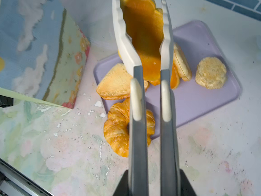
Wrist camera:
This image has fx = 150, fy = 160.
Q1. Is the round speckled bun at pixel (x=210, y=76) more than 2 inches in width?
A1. Yes

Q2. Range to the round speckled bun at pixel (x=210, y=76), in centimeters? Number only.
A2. 40.5

